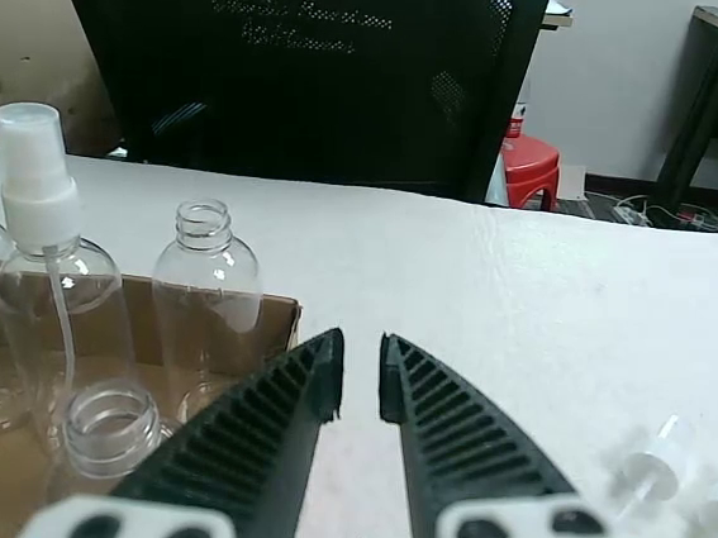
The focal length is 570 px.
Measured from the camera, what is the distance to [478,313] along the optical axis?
383mm

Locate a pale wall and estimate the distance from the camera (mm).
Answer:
[618,31], 2033 mm

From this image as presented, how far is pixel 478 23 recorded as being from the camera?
525 mm

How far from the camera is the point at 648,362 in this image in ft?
1.176

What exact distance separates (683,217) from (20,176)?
249.1 centimetres

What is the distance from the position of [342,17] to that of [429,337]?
348 millimetres

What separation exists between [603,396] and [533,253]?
0.154m

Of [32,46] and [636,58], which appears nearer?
[32,46]

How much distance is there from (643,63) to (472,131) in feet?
6.096

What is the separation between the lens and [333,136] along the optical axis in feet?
2.113

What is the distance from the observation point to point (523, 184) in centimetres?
183.1

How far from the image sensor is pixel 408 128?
2.039ft

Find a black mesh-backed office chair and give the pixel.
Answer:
(340, 68)

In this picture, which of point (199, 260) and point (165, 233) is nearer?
point (199, 260)

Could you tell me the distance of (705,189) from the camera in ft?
7.393

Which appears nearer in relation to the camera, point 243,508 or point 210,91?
point 243,508

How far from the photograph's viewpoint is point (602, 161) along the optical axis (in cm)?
235.1

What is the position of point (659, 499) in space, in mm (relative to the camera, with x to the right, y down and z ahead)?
(146, 112, 277)

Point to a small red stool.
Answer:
(532, 157)

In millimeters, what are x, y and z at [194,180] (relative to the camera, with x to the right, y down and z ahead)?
(-145, -78, 508)
